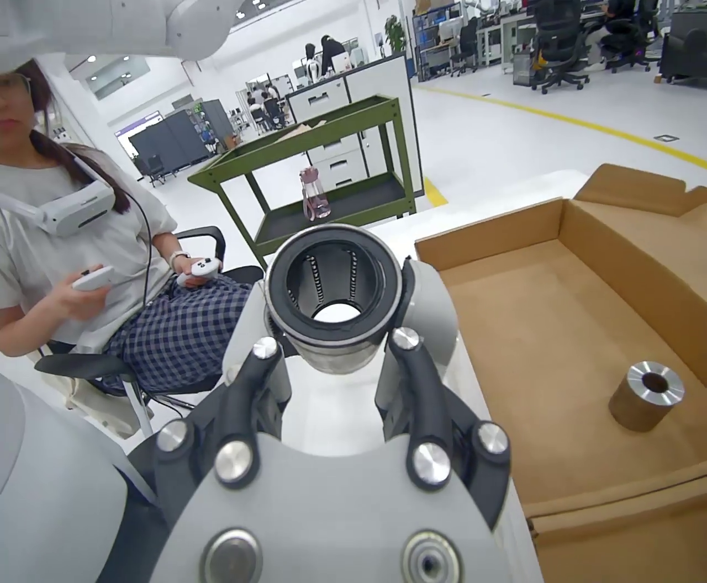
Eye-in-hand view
* **the point at (511,136) minus the point at (576,525) depth:** 2.11 m
* **estimated depth of the point at (468,320):** 0.33 m
* **depth of the point at (426,176):** 2.16 m
* **farther from camera (the point at (210,112) vs the point at (144,485)):** the point at (210,112)
* **dist the point at (511,136) to the point at (210,112):** 5.01 m
